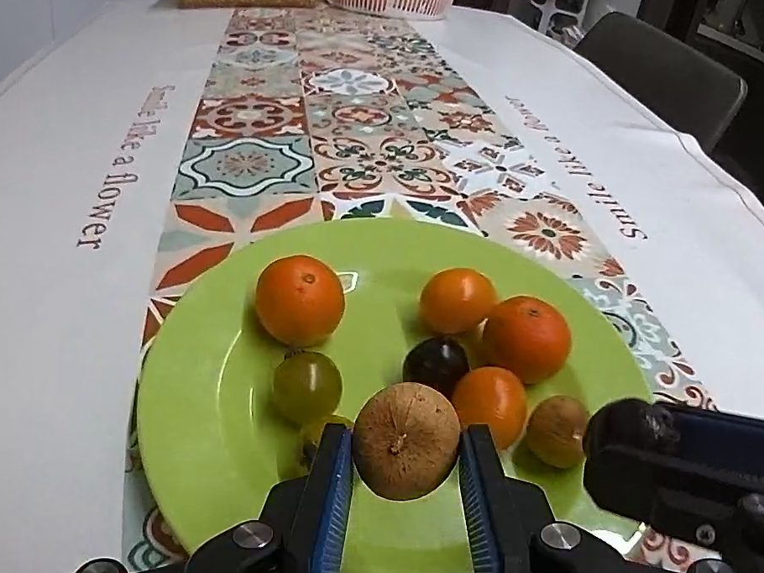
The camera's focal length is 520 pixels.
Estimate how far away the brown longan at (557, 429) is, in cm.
20.2
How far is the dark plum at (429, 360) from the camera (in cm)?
21.0
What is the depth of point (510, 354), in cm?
21.7
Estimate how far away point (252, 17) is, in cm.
70.4
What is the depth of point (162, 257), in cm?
26.4
